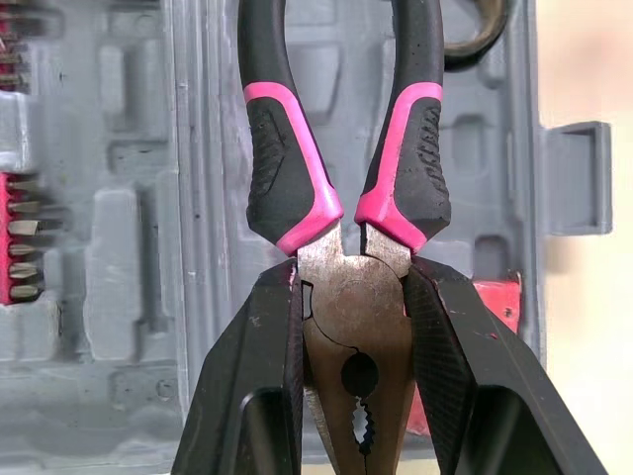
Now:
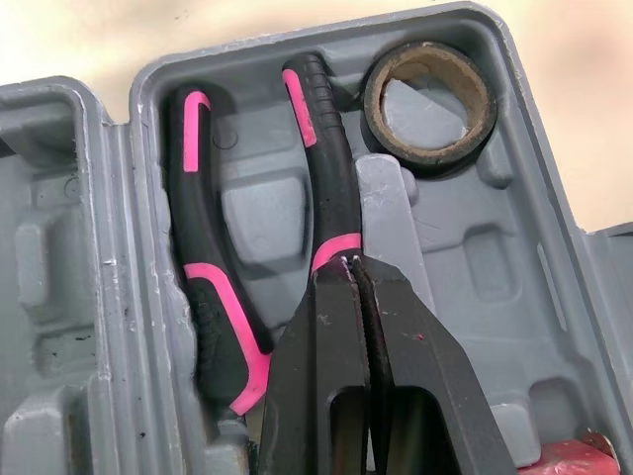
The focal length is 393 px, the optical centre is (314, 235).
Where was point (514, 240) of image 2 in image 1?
[492, 131]
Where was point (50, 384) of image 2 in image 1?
[120, 179]
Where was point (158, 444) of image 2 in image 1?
[207, 226]
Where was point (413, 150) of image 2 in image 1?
hidden
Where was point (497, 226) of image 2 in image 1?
[482, 118]
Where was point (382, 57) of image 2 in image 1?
out of view
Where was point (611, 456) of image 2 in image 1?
[518, 284]
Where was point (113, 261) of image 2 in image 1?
[185, 85]
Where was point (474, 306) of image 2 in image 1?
[451, 174]
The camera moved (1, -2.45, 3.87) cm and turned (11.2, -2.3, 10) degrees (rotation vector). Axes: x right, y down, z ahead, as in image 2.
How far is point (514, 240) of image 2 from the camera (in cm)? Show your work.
In image 1: (492, 131)
Lens distortion: small
Without the rotation = (492, 131) rotated by (-11.2, 2.3, -10) degrees = (490, 179)
Disparity in y = 179 - 240 = -61 px
Pixels from centre = 179 - 235 = -56 px
Depth = (focal length * move down - pixels from centre * move ahead) / disparity = (393 * (-2.45) - (-56) * 3.87) / (-61) = (-962.85 - (-216.72)) / (-61) = -746.13 / (-61) = 12.2 cm
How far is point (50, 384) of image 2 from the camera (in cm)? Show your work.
In image 1: (120, 179)
Lens distortion: small
Without the rotation = (120, 179) rotated by (-11.2, 2.3, -10) degrees = (139, 289)
Disparity in y = 289 - 384 = -95 px
Pixels from centre = 289 - 235 = 54 px
Depth = (focal length * move down - pixels from centre * move ahead) / disparity = (393 * (-2.45) - 54 * 3.87) / (-95) = (-962.85 - 208.98) / (-95) = -1171.83 / (-95) = 12.3 cm
